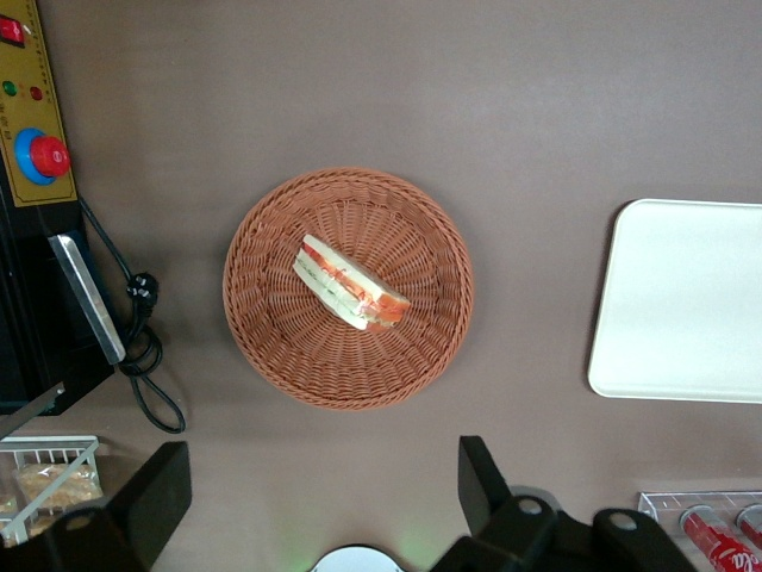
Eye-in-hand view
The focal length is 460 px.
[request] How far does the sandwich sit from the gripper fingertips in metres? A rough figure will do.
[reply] approximately 0.33 m
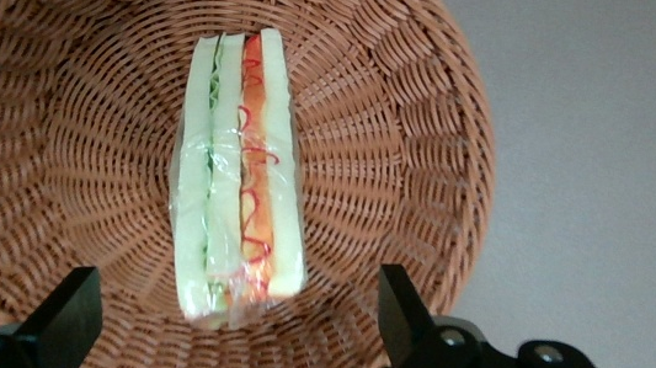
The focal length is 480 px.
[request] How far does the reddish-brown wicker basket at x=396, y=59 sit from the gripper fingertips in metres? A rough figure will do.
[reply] approximately 0.15 m
